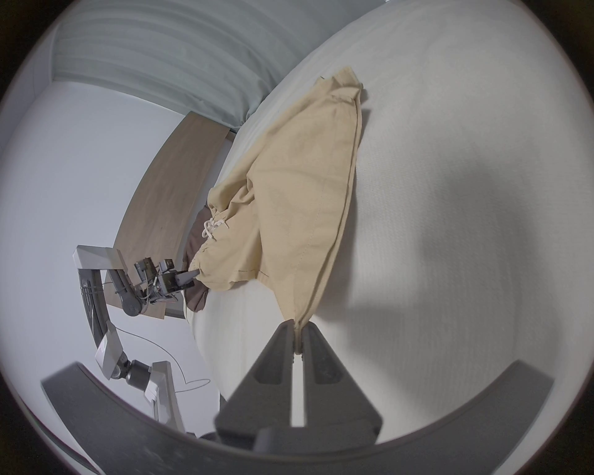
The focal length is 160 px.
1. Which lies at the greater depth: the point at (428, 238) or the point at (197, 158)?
The point at (197, 158)
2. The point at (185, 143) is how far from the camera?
About 92.9 cm
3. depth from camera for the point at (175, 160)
About 88.0 cm
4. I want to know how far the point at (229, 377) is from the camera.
About 19.9 cm
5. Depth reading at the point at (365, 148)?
About 13.0 cm
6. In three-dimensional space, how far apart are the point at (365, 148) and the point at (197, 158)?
About 125.3 cm
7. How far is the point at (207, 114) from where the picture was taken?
About 100.9 cm
